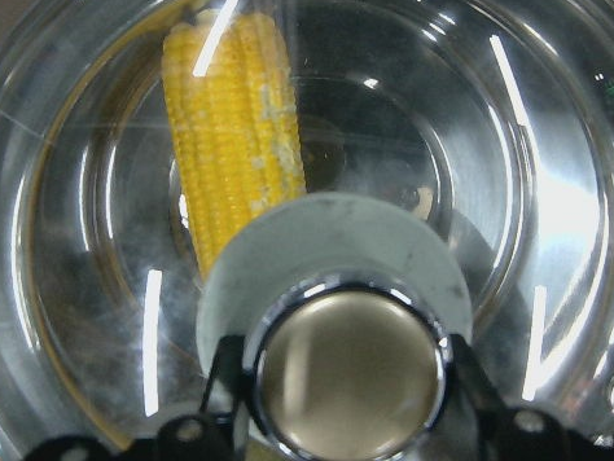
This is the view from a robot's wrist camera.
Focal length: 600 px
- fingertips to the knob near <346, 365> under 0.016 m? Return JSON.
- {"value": false}
